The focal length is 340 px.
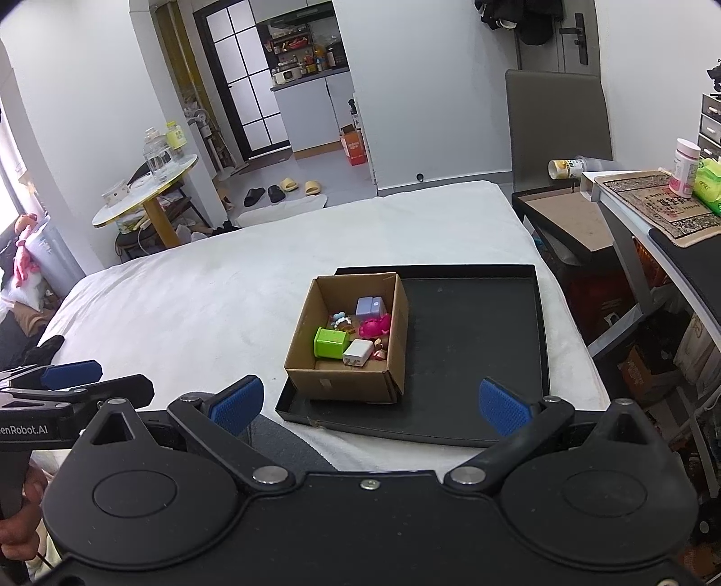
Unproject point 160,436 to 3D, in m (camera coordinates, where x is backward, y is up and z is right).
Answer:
(-0.076, -0.038, -0.059)

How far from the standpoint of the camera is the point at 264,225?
3.523 feet

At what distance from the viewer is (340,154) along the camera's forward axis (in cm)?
282.6

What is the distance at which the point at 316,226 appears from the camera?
0.98 metres

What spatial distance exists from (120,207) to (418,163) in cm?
163.4

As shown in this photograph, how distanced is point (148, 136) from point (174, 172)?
19.3 centimetres

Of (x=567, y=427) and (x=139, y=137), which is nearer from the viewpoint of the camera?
(x=567, y=427)

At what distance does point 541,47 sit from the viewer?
1084 millimetres

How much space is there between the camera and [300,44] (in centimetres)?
258.1

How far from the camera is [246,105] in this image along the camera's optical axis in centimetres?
306.9

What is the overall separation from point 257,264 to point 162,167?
0.68 metres

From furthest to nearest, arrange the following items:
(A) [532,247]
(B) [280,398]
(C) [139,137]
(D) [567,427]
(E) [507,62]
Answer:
(C) [139,137] → (E) [507,62] → (A) [532,247] → (B) [280,398] → (D) [567,427]

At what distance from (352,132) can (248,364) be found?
2274mm

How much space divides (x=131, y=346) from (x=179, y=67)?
3532 millimetres

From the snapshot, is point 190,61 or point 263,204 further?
point 190,61

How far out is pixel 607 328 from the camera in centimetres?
79.1

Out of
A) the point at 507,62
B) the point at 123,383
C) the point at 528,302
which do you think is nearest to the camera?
the point at 123,383

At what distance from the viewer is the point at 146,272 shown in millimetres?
1068

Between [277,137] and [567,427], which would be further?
[277,137]

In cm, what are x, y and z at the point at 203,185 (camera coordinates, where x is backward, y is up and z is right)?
(-200.3, 79.3, -113.5)

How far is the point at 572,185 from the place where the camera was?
0.91 m

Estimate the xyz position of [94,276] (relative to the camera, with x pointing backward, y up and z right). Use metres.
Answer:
(-1.218, 0.125, -1.326)

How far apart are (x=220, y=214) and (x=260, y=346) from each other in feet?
6.21
